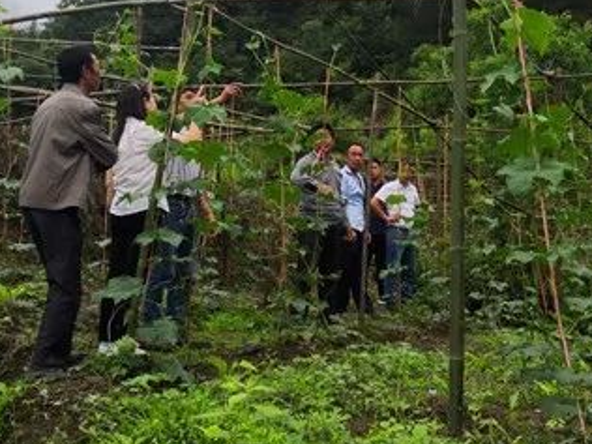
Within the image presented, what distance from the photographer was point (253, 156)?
5614 mm

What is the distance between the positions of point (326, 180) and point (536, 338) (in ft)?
8.73

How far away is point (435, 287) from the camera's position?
8.20m

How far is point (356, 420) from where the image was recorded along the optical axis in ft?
11.7

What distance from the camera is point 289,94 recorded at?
458 cm

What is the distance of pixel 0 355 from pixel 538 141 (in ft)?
9.81

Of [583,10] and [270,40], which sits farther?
[583,10]

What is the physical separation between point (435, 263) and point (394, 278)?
1.26m

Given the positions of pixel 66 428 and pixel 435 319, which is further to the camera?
pixel 435 319

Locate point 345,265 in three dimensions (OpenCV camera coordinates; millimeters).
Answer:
(399, 341, 7019)

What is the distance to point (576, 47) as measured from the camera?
16961 millimetres

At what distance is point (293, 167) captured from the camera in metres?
5.81

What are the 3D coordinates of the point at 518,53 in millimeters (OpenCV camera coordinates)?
(849, -645, 3301)

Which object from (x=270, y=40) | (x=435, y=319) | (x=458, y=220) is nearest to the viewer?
(x=458, y=220)

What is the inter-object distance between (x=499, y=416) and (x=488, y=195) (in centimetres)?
174

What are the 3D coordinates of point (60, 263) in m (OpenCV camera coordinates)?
(-1.07, 0.18, 4.08)

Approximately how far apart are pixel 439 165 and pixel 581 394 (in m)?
6.69

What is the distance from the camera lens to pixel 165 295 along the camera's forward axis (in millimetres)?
4743

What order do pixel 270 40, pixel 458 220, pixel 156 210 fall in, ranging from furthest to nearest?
pixel 270 40
pixel 156 210
pixel 458 220

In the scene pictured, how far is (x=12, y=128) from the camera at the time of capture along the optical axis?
906 centimetres

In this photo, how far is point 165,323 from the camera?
3900 mm

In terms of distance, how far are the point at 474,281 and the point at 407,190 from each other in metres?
1.04

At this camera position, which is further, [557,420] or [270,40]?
[270,40]
